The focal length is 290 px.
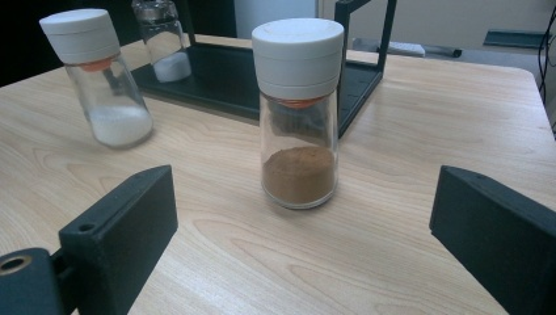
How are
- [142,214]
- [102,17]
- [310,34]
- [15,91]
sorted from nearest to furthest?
[142,214] < [310,34] < [102,17] < [15,91]

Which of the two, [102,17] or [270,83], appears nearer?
[270,83]

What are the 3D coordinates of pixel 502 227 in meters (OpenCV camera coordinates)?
(0.055, 0.017, 0.069)

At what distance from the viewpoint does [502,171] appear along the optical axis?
0.233m

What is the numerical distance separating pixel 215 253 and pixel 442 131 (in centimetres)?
24.2

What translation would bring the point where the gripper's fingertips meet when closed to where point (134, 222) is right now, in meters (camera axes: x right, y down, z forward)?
(-0.043, 0.009, -0.044)

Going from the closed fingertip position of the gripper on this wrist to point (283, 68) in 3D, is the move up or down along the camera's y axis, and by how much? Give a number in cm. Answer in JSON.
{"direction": "up", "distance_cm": 5.2}

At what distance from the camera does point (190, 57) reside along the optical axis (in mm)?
495

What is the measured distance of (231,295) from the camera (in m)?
0.164

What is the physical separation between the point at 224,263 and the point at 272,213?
50 mm

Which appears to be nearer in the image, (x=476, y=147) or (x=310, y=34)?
(x=310, y=34)

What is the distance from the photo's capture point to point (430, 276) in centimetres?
16.6

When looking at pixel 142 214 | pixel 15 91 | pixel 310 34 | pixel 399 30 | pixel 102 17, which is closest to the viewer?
pixel 142 214

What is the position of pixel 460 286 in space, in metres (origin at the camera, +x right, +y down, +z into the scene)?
(0.103, 0.073, 0.160)

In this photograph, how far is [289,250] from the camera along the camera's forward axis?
186 mm

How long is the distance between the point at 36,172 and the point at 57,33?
136 millimetres

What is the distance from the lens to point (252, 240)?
194 mm

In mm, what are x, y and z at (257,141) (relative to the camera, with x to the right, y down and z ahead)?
(-20, -17, 291)

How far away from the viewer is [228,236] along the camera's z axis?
0.647ft

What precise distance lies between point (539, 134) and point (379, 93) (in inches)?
6.31

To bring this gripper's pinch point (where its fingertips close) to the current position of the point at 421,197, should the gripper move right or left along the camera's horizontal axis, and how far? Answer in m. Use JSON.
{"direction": "right", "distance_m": 0.100}

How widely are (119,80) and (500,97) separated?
412 mm

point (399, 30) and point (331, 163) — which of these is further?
point (399, 30)

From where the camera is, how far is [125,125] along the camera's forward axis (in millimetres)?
278

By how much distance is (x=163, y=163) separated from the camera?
0.886 ft

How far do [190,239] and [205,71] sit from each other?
0.307 meters

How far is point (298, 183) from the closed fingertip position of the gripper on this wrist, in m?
0.082
